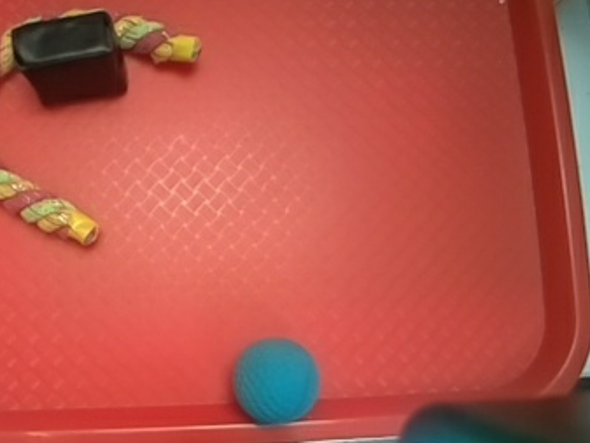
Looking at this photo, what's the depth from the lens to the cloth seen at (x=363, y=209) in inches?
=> Cloth not found
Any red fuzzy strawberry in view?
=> No
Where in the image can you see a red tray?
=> (x=538, y=119)
